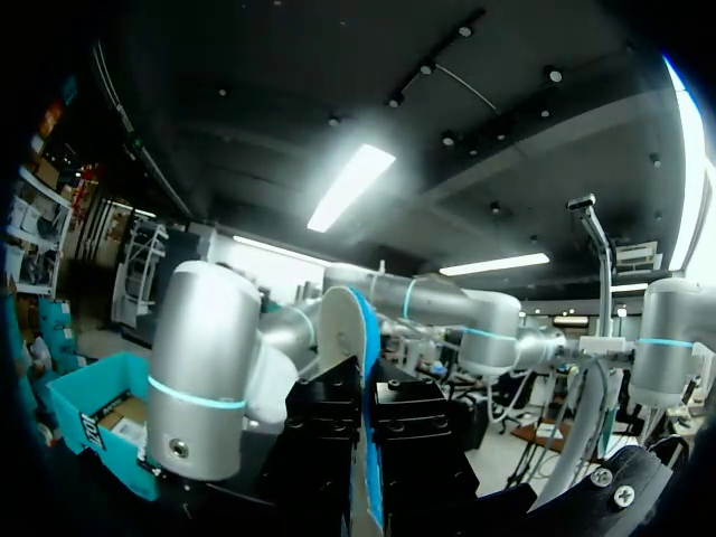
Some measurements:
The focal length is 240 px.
Estimate the distance from the camera to pixel (301, 232).
A. 1.51m
B. 2.68m
C. 4.75m
D. 0.85m
Answer: C
What is the distance between the camera and pixel (459, 263)?
A. 2.90m
B. 4.49m
C. 1.87m
Answer: B
Is pixel (542, 303) more distant from the camera than 10m?
A. No
B. Yes
Answer: A
Tell me the distance from the camera to pixel (471, 421).
A. 1.70m
B. 0.80m
Answer: A
